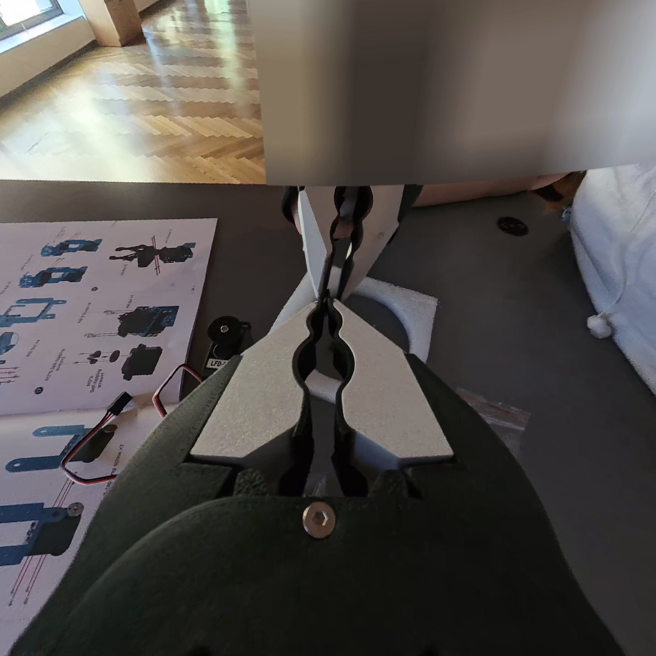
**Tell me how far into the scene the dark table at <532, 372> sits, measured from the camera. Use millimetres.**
217

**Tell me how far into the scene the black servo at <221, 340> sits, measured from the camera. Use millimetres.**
170

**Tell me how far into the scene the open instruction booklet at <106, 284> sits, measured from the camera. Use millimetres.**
252

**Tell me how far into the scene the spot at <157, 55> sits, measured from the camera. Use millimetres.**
3875

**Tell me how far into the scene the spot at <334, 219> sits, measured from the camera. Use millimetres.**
162

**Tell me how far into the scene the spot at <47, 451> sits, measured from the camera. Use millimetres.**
165

